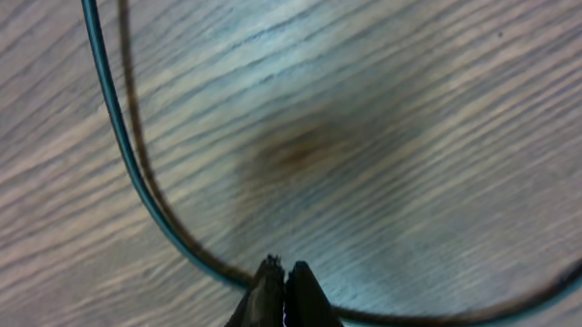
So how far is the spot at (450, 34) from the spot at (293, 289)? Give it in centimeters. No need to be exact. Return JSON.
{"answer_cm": 12}

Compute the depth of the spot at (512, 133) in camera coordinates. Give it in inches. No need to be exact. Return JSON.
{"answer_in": 5}

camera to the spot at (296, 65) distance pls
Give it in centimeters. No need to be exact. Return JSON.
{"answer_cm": 13}

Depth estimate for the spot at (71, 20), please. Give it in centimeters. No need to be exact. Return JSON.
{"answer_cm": 13}

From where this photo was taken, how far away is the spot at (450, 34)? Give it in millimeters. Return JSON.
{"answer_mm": 126}

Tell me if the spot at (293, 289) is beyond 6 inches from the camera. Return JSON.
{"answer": false}

